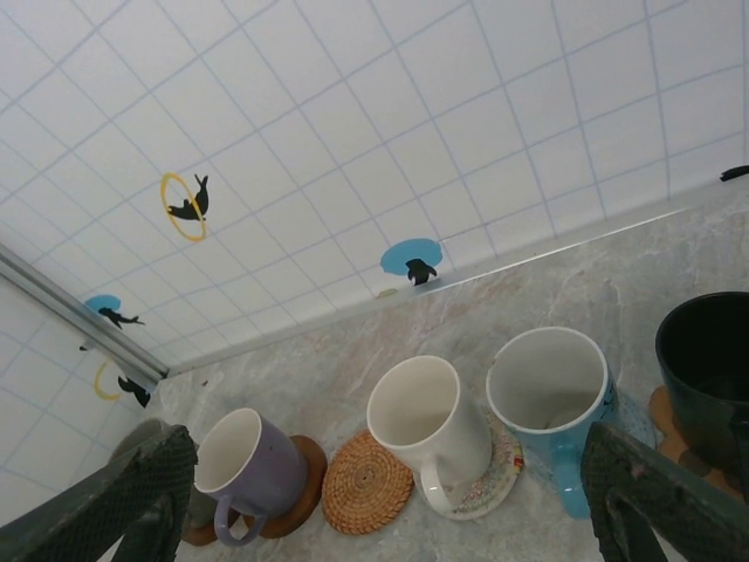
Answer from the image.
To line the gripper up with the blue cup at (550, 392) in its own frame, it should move 5 inches to the right and 7 inches down.
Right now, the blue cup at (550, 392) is 12 inches from the gripper tips.
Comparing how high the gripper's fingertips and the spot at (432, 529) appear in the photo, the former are higher.
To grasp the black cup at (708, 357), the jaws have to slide right.
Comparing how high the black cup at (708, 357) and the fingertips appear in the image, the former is higher.
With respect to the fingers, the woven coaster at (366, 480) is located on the left.
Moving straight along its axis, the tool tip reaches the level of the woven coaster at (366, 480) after 10 inches.
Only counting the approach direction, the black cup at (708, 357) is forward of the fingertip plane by 8 inches.
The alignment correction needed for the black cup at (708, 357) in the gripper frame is 9 inches to the right and 5 inches down.
